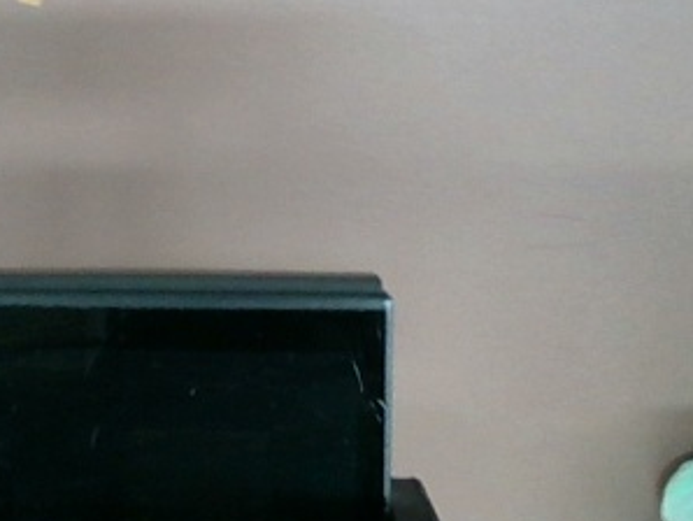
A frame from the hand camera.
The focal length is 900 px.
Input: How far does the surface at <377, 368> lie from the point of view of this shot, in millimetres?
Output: 147 mm.
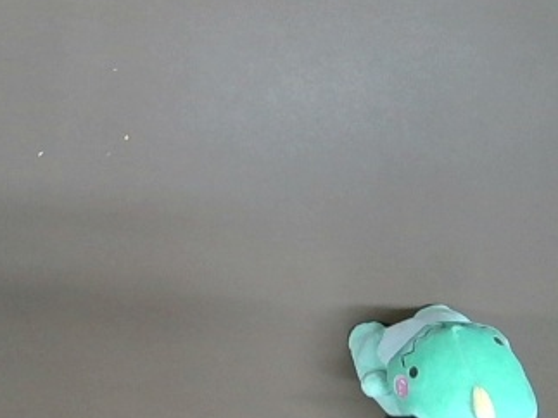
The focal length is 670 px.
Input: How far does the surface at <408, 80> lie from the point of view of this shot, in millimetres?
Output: 631 mm.
